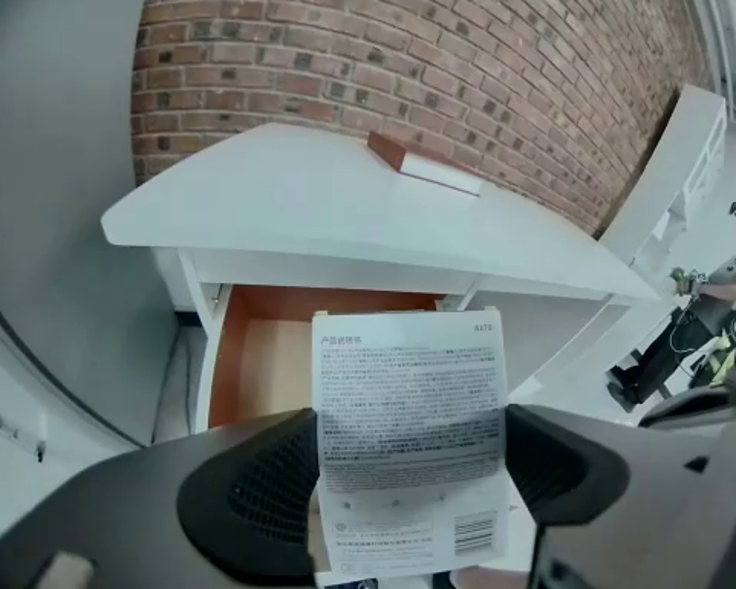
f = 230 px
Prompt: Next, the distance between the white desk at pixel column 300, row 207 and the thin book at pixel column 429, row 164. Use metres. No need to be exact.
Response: 0.26 metres

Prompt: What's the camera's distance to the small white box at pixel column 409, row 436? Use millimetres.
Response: 81 millimetres

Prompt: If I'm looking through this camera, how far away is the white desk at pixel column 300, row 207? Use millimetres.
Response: 168 millimetres

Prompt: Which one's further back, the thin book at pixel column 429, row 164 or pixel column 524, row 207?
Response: pixel column 524, row 207

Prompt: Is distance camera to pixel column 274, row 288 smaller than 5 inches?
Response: no

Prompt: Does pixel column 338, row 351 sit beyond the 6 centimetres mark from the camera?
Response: yes

